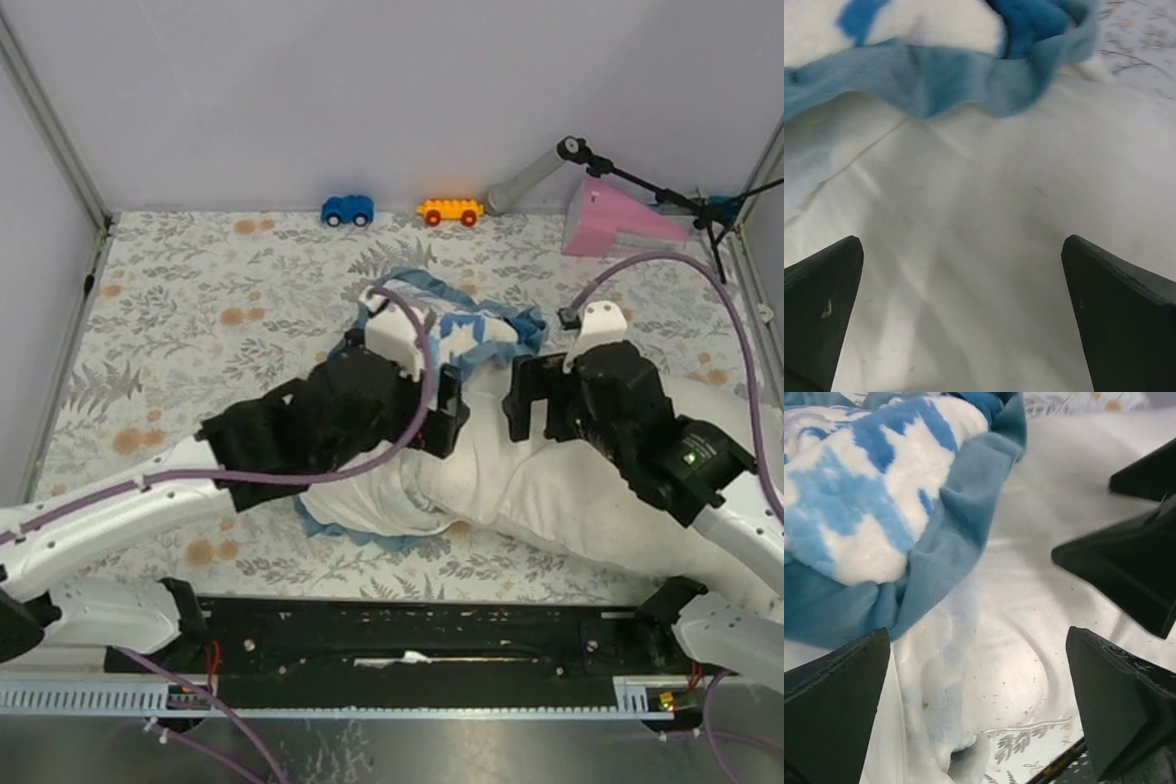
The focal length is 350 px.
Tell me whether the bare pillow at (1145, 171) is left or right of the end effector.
right
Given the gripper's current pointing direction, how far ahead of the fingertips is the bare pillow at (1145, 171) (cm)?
3.2 centimetres
